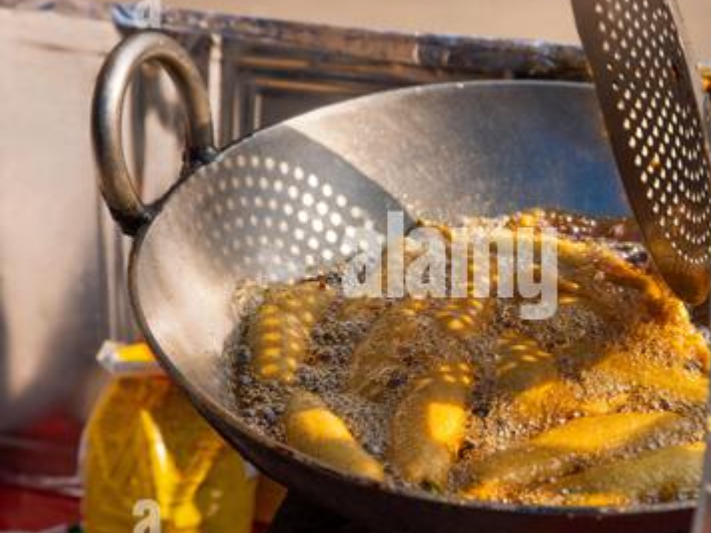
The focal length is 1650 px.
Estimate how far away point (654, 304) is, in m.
0.978
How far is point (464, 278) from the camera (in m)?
1.020
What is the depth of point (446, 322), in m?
0.971
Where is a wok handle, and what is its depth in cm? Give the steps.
Location: (112, 120)
Edges: (122, 230), (162, 34)
Size in the image = sqrt((162 - 122)**2 + (230 - 34)**2) = 200 px
Real size ~ 11.0 cm
Distance = focal length * real size / size in the image = 1650 * 11.0 / 200 = 90.8 cm
